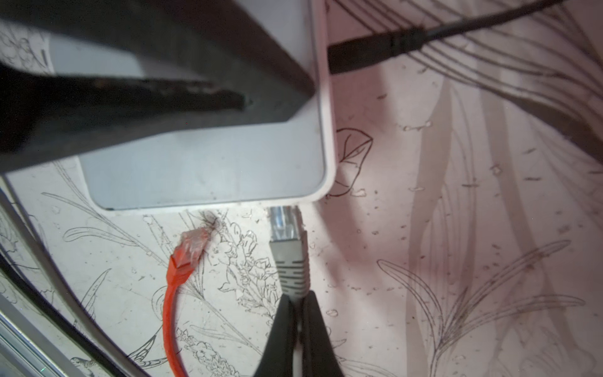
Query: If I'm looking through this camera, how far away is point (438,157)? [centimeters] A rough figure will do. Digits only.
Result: 8
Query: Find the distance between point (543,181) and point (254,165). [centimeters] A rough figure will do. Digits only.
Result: 11
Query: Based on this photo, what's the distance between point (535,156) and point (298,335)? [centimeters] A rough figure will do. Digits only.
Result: 11
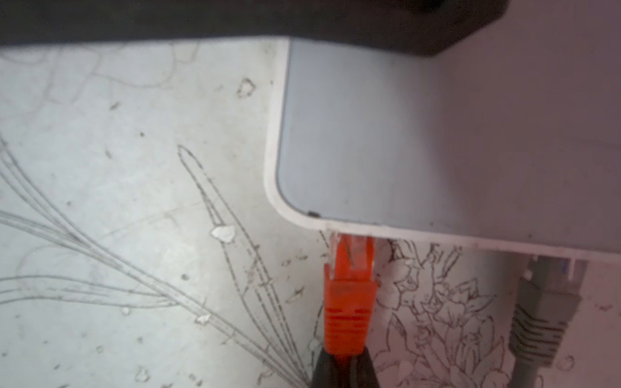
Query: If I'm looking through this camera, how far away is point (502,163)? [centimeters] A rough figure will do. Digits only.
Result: 7
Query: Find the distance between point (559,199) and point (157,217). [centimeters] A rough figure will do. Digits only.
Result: 10
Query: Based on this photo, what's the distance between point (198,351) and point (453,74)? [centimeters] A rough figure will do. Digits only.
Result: 10
